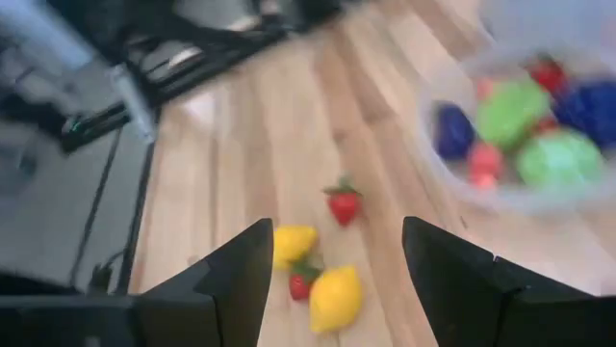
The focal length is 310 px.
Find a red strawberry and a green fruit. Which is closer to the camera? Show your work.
Red strawberry: at (345, 197), depth ~ 31.7 cm
Green fruit: at (516, 105), depth ~ 27.0 cm
Comparison: 27.0 < 31.7
Closer to the camera: green fruit
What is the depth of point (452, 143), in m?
0.29
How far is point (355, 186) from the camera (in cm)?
35.3
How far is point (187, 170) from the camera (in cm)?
49.9
